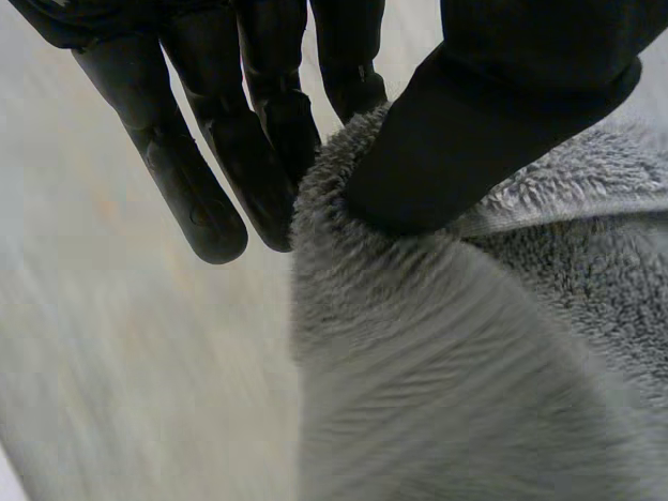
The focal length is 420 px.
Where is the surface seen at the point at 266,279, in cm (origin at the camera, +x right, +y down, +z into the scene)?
(-8.8, 3.8, 54.2)

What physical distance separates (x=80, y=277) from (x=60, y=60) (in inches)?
10.90

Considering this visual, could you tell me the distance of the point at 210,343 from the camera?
0.521m

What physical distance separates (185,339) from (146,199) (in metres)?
0.184

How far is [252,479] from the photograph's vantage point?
0.505 m

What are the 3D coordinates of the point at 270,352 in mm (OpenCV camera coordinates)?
(-81, 130, 530)

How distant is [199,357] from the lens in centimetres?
51.8

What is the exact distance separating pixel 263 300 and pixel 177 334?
0.373 feet

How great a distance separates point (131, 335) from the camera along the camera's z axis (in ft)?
1.668

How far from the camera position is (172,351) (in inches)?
20.22

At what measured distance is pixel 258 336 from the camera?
0.531 meters

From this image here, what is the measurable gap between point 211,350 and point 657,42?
0.861 meters

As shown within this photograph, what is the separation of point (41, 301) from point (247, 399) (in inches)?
10.80

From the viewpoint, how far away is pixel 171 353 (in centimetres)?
51.3

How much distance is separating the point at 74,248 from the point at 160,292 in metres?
0.115

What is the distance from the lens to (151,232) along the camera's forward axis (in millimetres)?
526

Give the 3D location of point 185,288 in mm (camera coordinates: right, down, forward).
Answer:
(-186, 48, 525)

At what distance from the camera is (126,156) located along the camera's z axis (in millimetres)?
531
